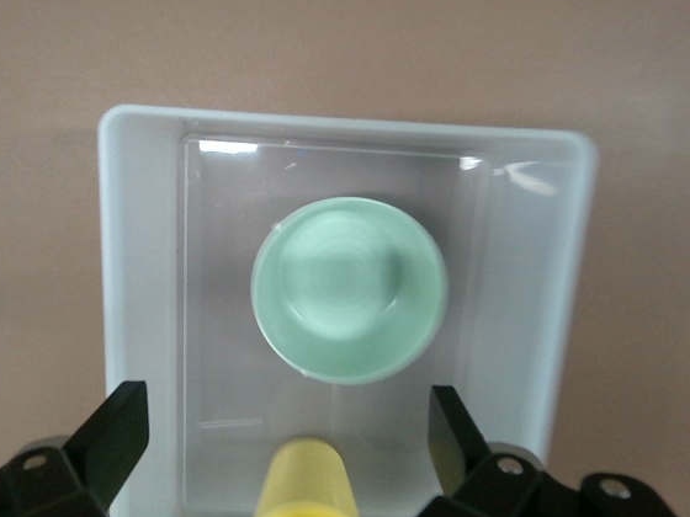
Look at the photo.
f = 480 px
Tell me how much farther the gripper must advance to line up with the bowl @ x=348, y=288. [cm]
18.5 centimeters
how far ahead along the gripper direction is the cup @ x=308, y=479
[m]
0.140 meters
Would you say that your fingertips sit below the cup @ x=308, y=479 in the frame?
no
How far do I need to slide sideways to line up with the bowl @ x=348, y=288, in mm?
right by 30 millimeters
